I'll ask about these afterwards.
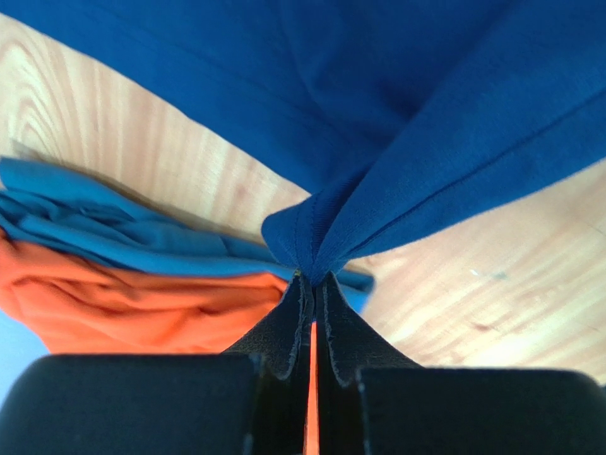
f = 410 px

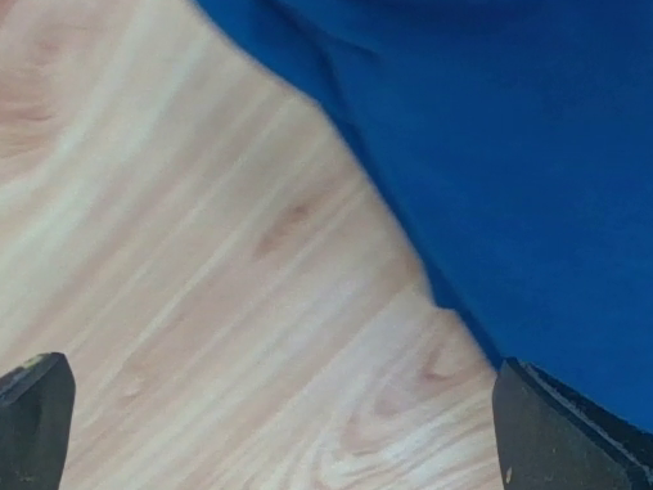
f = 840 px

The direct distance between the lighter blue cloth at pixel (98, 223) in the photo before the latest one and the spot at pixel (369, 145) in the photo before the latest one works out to 162 millimetres.
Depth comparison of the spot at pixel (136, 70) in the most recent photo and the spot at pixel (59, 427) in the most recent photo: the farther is the spot at pixel (136, 70) in the most recent photo.
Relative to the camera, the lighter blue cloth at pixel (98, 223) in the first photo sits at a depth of 240 millimetres.
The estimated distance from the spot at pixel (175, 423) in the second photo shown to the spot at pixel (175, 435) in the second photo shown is 4 millimetres.
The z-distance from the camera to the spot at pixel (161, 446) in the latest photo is 296 millimetres.
